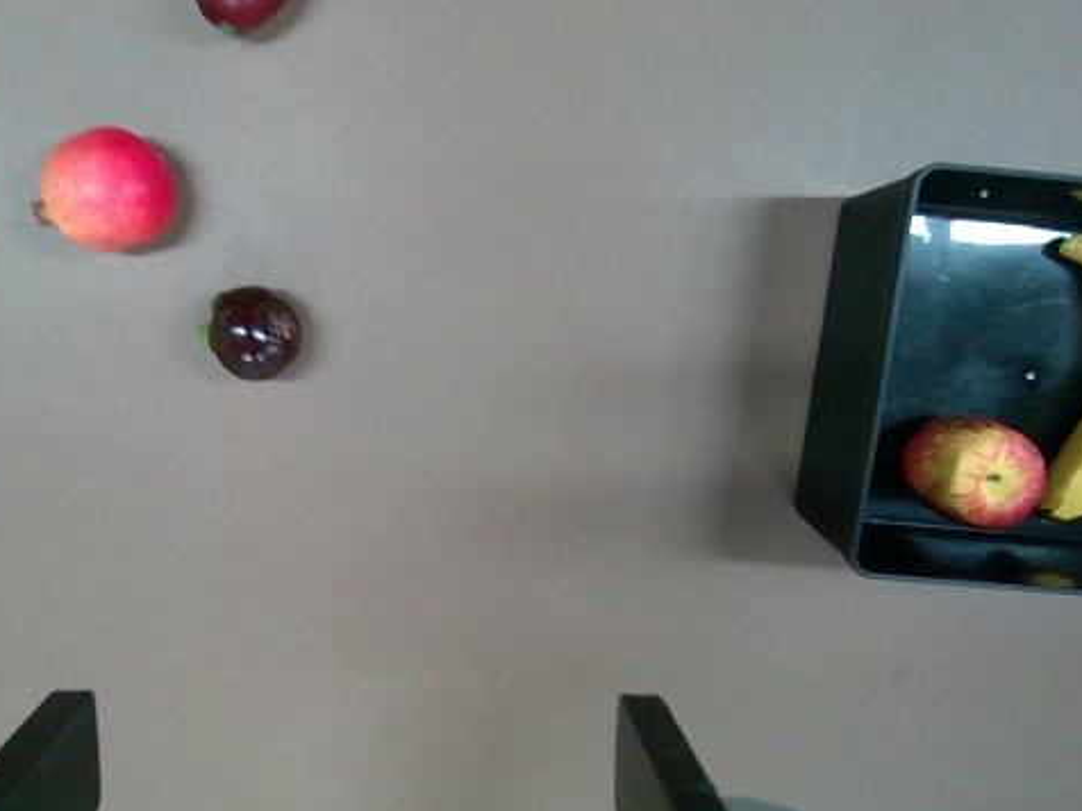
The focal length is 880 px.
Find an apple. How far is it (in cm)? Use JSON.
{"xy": [976, 471], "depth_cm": 54.7}
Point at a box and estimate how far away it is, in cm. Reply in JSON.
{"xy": [860, 375], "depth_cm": 52.8}
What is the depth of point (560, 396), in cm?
60.5
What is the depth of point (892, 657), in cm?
63.5
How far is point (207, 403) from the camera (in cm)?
60.6
